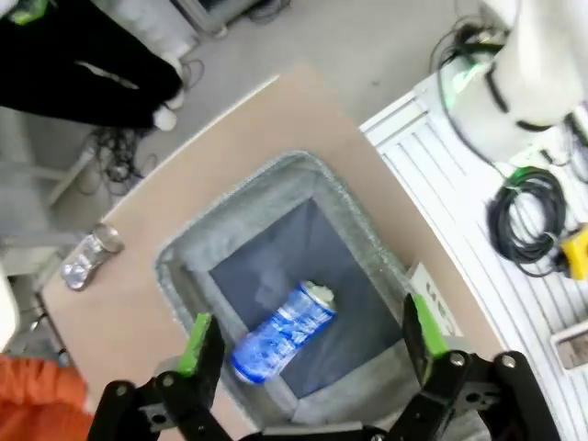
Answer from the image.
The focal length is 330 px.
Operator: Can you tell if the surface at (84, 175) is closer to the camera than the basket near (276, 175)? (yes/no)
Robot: no
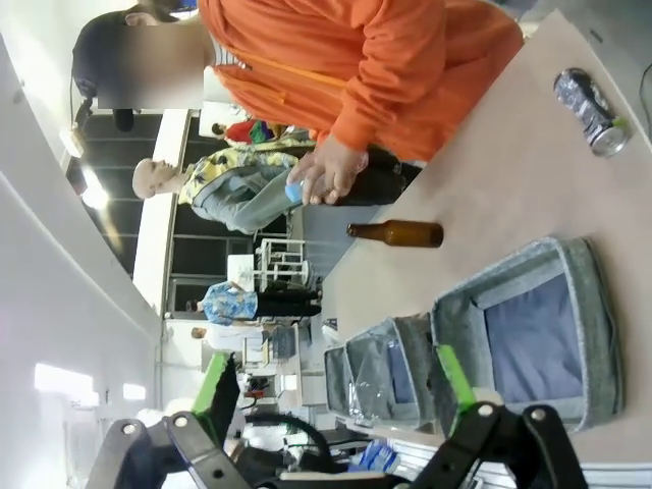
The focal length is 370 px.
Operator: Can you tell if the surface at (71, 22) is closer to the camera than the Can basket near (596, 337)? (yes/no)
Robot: no
